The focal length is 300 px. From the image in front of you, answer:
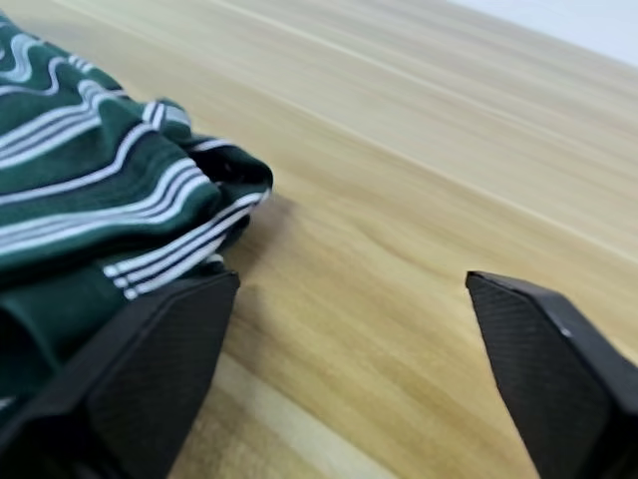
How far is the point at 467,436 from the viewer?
0.09m

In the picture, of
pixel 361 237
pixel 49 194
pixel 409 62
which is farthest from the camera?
pixel 409 62

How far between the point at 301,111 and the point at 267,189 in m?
0.10

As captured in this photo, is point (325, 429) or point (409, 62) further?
point (409, 62)

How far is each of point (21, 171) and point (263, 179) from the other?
8.4cm

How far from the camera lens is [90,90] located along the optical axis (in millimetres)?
134

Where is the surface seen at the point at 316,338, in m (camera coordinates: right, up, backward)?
(-0.004, -0.029, -0.108)

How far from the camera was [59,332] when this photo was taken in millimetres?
69

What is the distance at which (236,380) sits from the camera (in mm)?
96

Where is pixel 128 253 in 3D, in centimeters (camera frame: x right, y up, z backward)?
(-5.8, 0.1, -8.9)

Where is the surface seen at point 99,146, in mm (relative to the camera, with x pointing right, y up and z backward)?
(-89, 43, -118)

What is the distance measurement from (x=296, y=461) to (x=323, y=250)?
0.08 metres

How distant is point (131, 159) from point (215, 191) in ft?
0.12

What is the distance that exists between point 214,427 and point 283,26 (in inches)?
13.89

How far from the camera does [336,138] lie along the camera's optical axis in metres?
0.19

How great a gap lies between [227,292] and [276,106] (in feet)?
0.50

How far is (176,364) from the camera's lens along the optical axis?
6.9cm

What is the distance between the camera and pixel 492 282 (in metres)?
0.08

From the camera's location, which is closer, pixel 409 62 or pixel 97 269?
pixel 97 269

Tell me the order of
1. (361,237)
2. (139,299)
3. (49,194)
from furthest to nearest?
(361,237), (49,194), (139,299)

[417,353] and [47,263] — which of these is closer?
[47,263]

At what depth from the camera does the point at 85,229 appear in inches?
3.42

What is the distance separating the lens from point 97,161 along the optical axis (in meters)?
0.11
